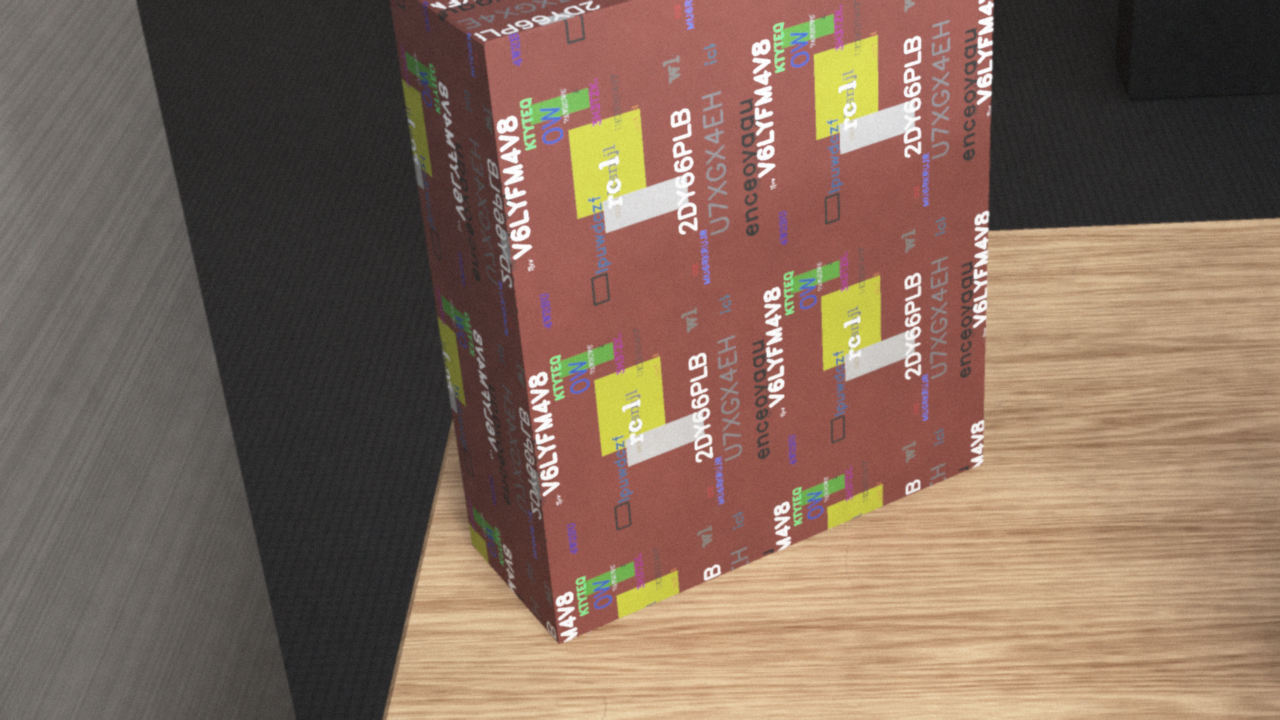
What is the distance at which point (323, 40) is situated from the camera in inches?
115.56

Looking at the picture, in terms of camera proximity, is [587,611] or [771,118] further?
[587,611]

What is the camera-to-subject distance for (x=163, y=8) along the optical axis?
10.184 feet

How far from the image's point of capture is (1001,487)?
680 mm

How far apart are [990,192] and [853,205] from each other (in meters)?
1.787

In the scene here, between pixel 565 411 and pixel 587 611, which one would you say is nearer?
pixel 565 411

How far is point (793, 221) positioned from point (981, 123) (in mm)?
74

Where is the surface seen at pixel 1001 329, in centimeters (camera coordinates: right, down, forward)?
(14.4, -1.2, 77.0)

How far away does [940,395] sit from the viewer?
0.665 metres

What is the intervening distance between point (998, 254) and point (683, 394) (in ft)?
0.862

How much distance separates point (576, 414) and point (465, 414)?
5.9 centimetres

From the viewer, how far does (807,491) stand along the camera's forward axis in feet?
2.140

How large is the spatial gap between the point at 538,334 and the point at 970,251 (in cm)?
16.1

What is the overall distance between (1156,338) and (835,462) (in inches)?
6.90

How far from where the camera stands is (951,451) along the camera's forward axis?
68.1 cm

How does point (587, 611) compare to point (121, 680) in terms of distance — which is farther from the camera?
point (121, 680)

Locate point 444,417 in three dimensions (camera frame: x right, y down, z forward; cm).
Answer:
(-20.3, 6.0, 201.4)

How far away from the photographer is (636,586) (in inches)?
24.84

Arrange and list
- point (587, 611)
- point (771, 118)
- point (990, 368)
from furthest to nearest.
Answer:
point (990, 368) → point (587, 611) → point (771, 118)

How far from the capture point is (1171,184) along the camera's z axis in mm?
2333

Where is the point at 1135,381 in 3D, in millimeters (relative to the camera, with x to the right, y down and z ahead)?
(187, 8, 731)

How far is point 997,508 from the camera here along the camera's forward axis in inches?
26.38

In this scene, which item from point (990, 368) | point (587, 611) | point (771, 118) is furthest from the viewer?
point (990, 368)
